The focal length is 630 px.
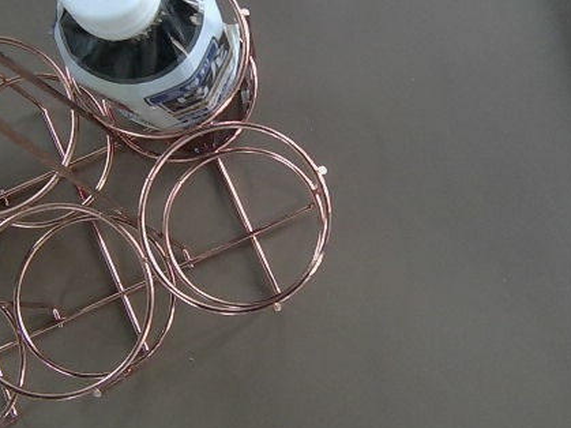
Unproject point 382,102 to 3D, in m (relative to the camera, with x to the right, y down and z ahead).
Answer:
(0.062, -0.072, 0.409)

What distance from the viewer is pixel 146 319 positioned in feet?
1.192

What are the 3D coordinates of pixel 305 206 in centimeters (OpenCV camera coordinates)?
(1.3, -0.5, 40.1)

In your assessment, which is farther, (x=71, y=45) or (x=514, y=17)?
(x=514, y=17)

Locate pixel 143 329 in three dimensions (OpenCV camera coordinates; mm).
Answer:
(-80, 65, 359)

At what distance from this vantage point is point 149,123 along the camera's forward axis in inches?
11.02

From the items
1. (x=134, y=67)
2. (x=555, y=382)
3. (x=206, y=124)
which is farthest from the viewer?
(x=555, y=382)

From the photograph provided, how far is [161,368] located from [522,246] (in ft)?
0.776

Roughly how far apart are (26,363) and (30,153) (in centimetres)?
13.2

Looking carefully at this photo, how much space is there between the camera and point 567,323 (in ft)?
1.293

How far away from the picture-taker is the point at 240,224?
1.314 feet

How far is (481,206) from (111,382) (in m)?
0.250

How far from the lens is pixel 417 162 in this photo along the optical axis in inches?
15.93

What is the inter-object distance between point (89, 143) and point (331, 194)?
6.26 inches

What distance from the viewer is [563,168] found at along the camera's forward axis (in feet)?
1.326

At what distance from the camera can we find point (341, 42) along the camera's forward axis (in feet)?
1.354

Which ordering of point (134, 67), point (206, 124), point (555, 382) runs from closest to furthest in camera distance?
1. point (134, 67)
2. point (206, 124)
3. point (555, 382)

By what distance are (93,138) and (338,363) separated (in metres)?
0.211

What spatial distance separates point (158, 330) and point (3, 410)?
0.103m

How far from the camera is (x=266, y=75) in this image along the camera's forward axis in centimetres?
41.0

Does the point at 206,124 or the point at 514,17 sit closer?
the point at 206,124

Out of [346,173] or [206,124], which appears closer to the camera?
[206,124]

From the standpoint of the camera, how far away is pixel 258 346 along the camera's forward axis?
392mm
